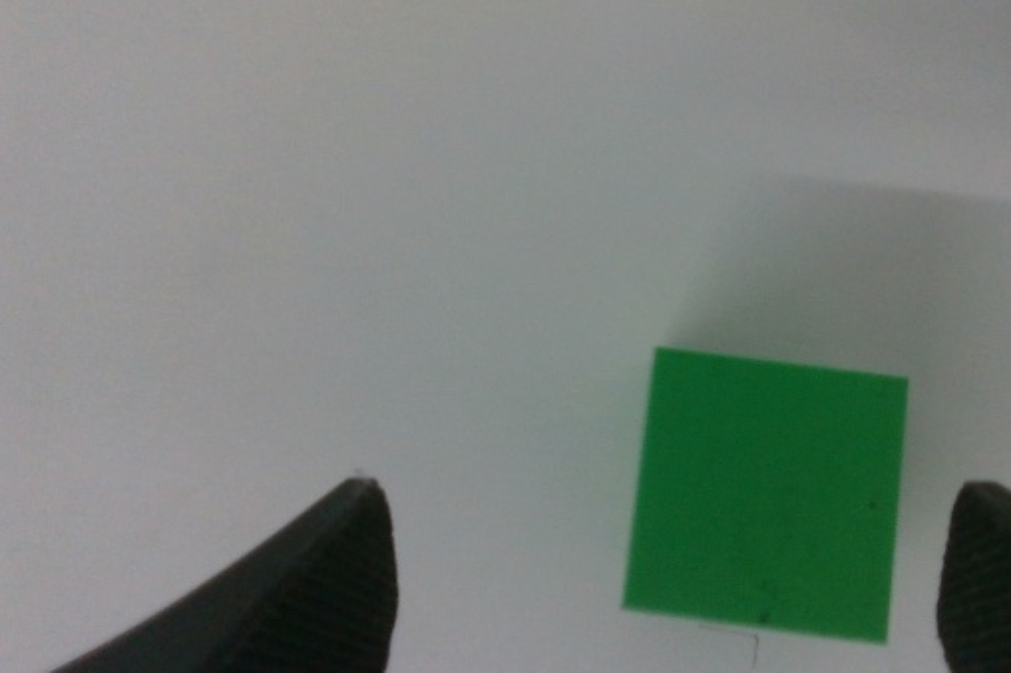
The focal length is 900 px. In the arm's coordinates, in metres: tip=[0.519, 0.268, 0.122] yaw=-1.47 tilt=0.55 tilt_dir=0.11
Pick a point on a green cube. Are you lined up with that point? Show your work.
Green cube: at (773, 437)
Going straight down, the gripper lands at: (647, 542)
Error right in the picture ≈ 0.025 m
Error up in the picture ≈ 0.021 m
Picture right, in the arm's axes = (cos(yaw), sin(yaw)) = (cos(-1.47), sin(-1.47)) = (0.101, -0.995)
Picture up, in the arm's axes = (-sin(yaw), cos(yaw)) = (0.995, 0.101)
Move = error right × picture right + error up × picture up = 0.025 × (0.101, -0.995) + 0.021 × (0.995, 0.101) = (0.023, -0.023) m
New position = tip + move = (0.519, 0.268) + (0.023, -0.023) = (0.542, 0.245) m
Length of the move = √(0.023² + (-0.023)²) = 0.033 m
Lined up (within 0.02 m)? 0.033 ≥ 0.02, so no
